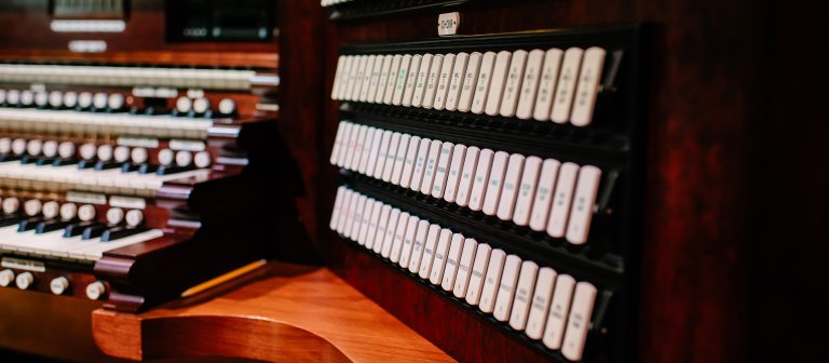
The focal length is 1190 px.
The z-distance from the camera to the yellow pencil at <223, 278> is 1.52 m.
